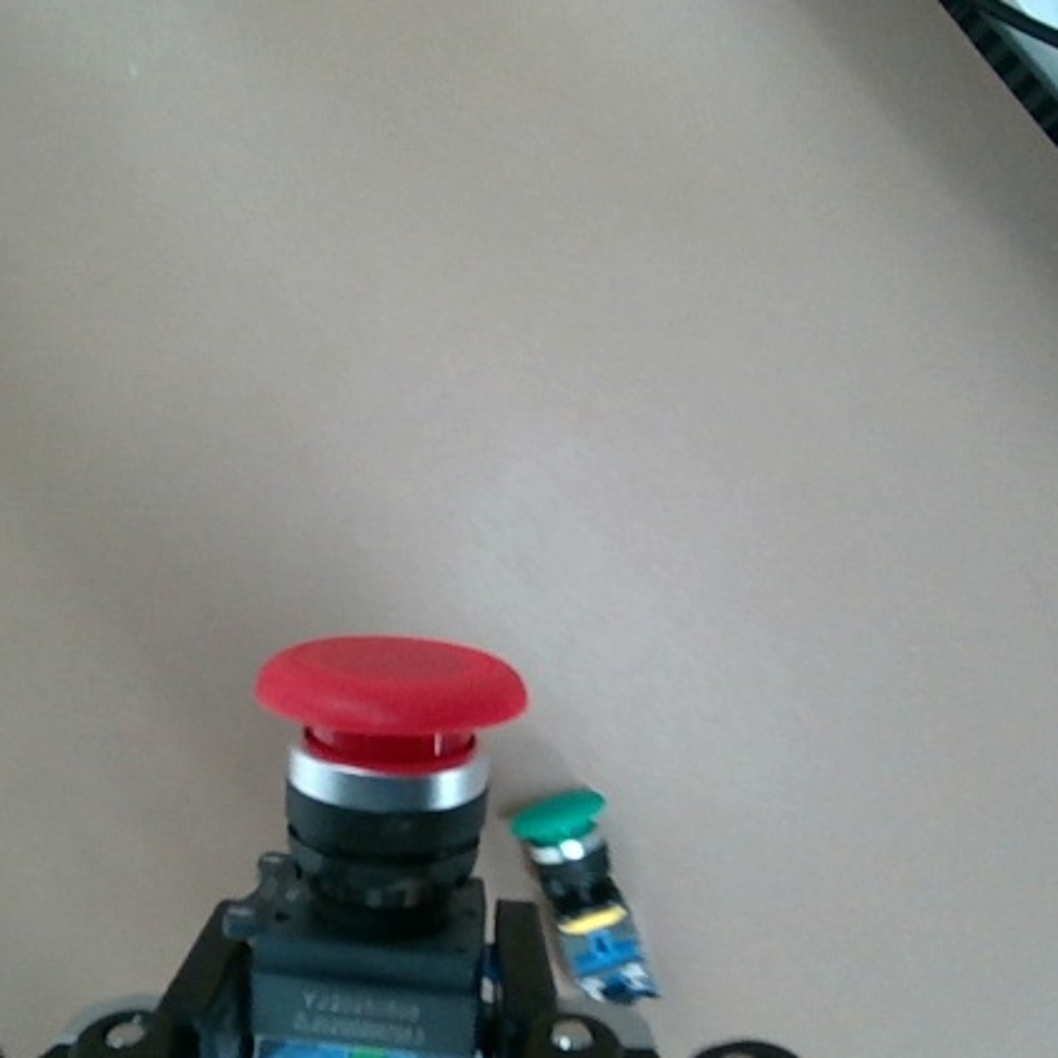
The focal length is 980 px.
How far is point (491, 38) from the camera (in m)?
0.399
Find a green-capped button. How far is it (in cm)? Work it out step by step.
Position in the image: (559, 818)
Opposite edges: (515, 833), (604, 804)
Size in the image = sqrt((604 - 515)**2 + (833 - 804)**2) = 94 px
Physical size ~ 3.5 cm
Distance = focal length * physical size / size in the image = 980 * 3.5 / 94 = 36.5 cm
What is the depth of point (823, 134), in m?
0.394
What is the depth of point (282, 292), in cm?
40.0
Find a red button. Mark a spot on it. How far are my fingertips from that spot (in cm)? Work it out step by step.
Where the fingertips would meet: pixel (382, 961), depth ~ 16.4 cm
Red button: pixel (398, 704), depth ~ 13.0 cm
Forward = object depth - fingertip depth = 13.0 - 16.4 = -3.4 cm
Right of the fingertips ~ 0.4 cm
Down from the fingertips ~ -4.7 cm
Straight-line distance = sqrt(forward**2 + right**2 + down**2) = sqrt((-3.4)**2 + 0.4**2 + (-4.7)**2) = 5.8 cm
